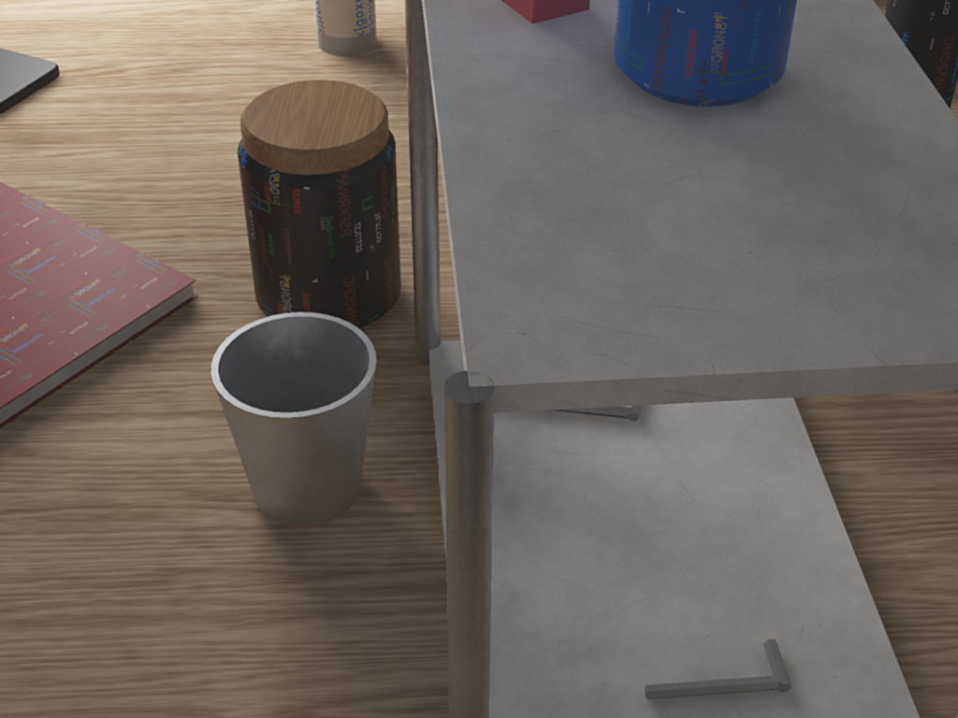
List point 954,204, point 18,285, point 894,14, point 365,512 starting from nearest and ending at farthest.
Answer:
1. point 954,204
2. point 365,512
3. point 18,285
4. point 894,14

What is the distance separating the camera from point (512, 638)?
57.8cm

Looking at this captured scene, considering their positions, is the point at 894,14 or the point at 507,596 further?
the point at 894,14

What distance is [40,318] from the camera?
2.440 feet

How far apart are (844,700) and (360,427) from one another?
23.8 centimetres

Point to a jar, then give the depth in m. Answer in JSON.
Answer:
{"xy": [321, 201], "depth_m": 0.691}

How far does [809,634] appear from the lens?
22.85 inches

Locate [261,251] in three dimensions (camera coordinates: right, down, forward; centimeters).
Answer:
(-11.6, -5.7, 72.6)

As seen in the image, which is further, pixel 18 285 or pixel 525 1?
pixel 18 285

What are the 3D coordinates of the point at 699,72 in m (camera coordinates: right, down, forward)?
(0.077, -0.101, 0.476)

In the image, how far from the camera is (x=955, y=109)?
3.121 ft

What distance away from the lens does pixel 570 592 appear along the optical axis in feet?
1.96

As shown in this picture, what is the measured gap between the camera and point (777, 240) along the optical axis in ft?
1.40

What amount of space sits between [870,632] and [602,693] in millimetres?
122

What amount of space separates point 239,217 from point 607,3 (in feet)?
1.16

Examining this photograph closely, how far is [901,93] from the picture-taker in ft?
1.64

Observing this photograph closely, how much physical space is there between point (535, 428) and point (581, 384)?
0.31m

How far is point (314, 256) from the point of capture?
0.71 m
